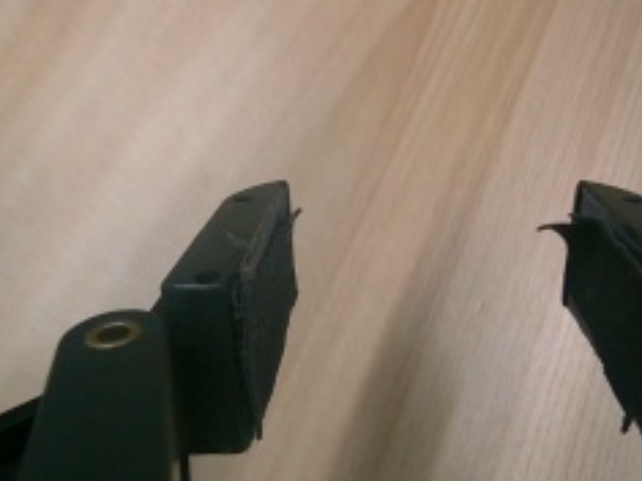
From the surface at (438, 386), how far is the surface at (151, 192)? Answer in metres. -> 0.085 meters
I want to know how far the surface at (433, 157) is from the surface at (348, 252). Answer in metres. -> 0.036 meters
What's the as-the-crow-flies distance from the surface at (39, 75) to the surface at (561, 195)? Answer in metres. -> 0.144 meters
